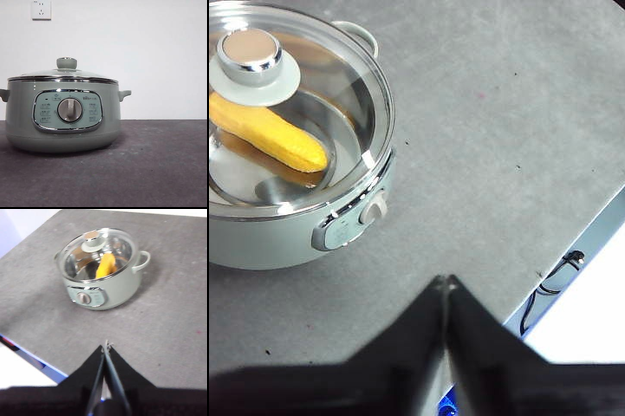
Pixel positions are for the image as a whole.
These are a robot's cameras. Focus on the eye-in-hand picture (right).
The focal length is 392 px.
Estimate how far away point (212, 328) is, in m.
0.384
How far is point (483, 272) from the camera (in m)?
0.485
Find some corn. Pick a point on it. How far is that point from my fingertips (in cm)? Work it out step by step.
Where the fingertips would meet: pixel (444, 288), depth ~ 13.3 cm
Corn: pixel (267, 133), depth ~ 39.5 cm
Ahead = object depth - fingertip depth = 39.5 - 13.3 = 26.2 cm
Right of the fingertips ~ -17.7 cm
Down from the fingertips ~ -10.2 cm
Straight-line distance = sqrt(ahead**2 + right**2 + down**2) = sqrt(26.2**2 + (-17.7)**2 + (-10.2)**2) = 33.2 cm
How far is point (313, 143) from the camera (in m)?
0.411
